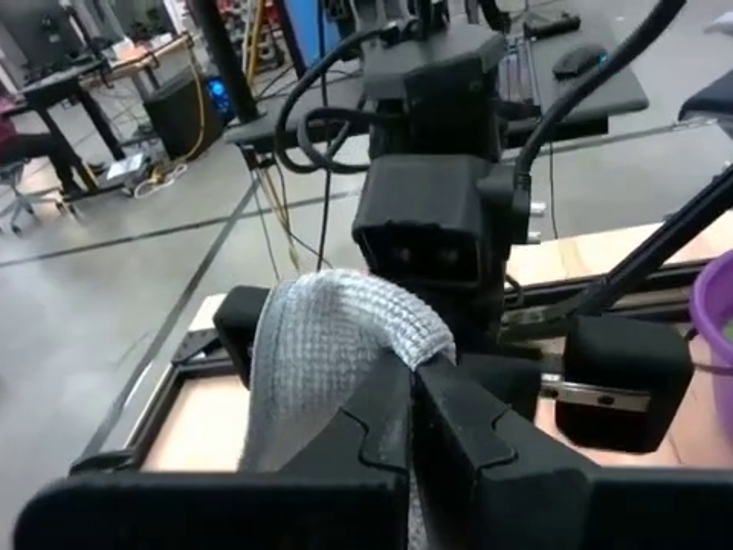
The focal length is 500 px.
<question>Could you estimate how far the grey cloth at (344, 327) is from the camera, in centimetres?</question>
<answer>roughly 12.0 centimetres</answer>
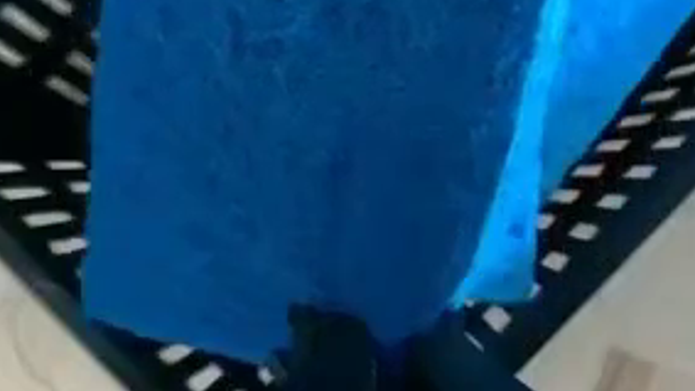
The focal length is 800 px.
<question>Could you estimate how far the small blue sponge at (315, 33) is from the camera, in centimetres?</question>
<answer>roughly 9.8 centimetres</answer>
